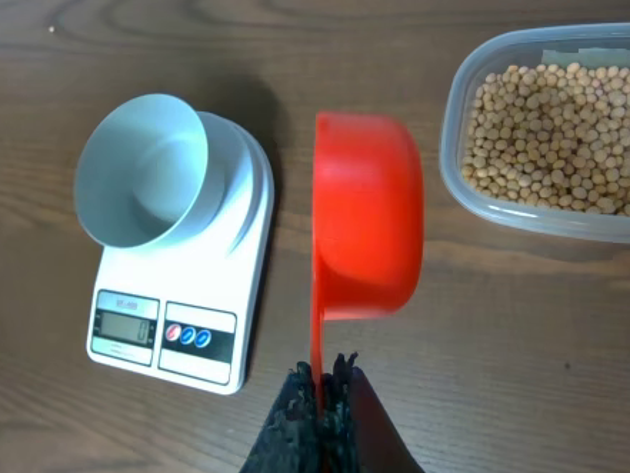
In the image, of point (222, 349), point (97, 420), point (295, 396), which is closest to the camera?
point (295, 396)

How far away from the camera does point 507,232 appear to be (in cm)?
31.9

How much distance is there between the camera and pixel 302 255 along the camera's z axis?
14.44 inches

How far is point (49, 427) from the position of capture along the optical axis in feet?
1.35

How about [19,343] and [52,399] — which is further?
[19,343]

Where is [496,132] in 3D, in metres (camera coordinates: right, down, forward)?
(0.109, -0.063, 0.279)

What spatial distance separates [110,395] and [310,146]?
0.27m

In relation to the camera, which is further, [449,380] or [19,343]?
[19,343]

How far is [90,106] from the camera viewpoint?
1.603ft

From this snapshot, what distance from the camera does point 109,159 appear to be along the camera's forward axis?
1.213ft

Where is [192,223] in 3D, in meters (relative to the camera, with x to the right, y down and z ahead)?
(-0.086, -0.009, 0.324)

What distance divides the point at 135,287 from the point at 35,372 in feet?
0.49

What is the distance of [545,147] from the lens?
269 millimetres

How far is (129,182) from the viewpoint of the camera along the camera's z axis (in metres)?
0.39

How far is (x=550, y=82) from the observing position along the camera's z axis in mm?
279

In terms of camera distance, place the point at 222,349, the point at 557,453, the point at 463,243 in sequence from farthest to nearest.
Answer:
the point at 222,349 > the point at 463,243 > the point at 557,453

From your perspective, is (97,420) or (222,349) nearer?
(222,349)

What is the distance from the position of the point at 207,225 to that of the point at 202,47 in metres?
0.21

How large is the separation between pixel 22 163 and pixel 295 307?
36.6cm

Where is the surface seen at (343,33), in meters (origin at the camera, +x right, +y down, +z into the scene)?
(0.025, -0.176, 0.403)

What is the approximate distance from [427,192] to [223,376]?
0.21 meters

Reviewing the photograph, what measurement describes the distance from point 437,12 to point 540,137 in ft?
0.55

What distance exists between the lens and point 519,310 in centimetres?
30.5
